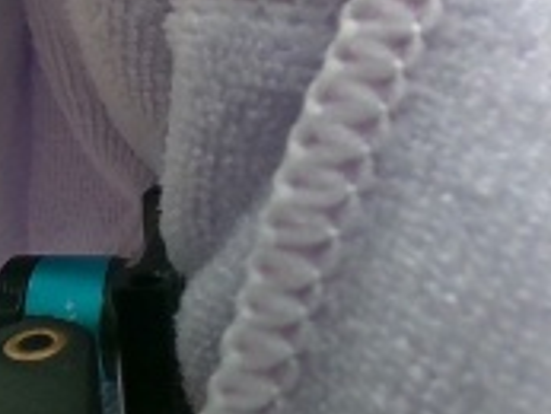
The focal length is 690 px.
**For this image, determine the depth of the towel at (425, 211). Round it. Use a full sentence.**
In camera coordinates, the towel at (425, 211) has a depth of 0.06m.

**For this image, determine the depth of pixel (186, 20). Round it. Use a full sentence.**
In camera coordinates, pixel (186, 20) has a depth of 0.07m.

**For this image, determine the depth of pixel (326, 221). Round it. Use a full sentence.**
In camera coordinates, pixel (326, 221) has a depth of 0.06m.

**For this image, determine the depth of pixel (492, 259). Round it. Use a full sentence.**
In camera coordinates, pixel (492, 259) has a depth of 0.06m.

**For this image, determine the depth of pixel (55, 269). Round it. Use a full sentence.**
In camera coordinates, pixel (55, 269) has a depth of 0.09m.

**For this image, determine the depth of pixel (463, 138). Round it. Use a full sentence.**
In camera coordinates, pixel (463, 138) has a depth of 0.06m.

